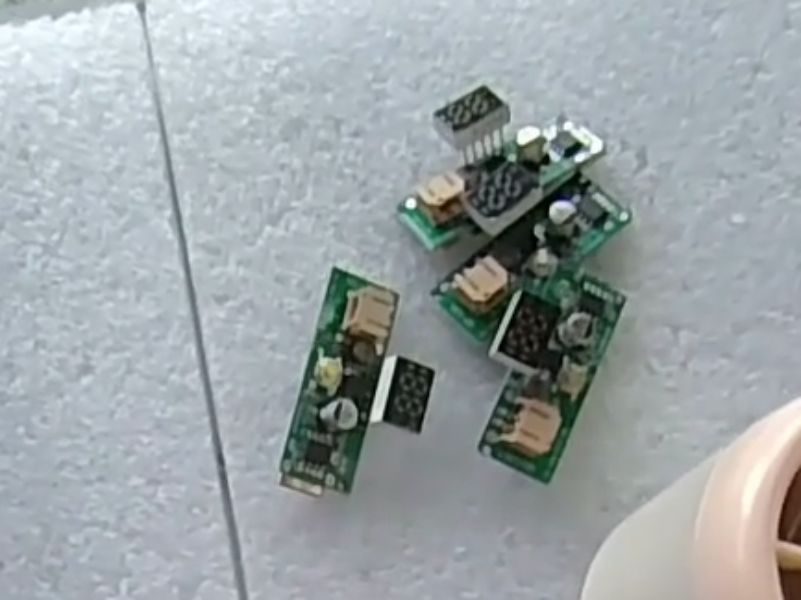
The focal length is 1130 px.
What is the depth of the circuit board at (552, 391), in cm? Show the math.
Edges: (582, 273), (501, 463)
Real span ≈ 3.6 cm
Span in the image = √((582 - 501)² + (463 - 273)²) = 207 px
Depth = focal length × real span / span in the image = 1130 × 3.6 / 207 = 19.7 cm
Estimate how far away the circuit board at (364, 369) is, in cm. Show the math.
Edges: (373, 280), (313, 495)
Real span ≈ 3.9 cm
Span in the image = √((373 - 313)² + (495 - 280)²) = 223 px
Depth = focal length × real span / span in the image = 1130 × 3.9 / 223 = 19.8 cm
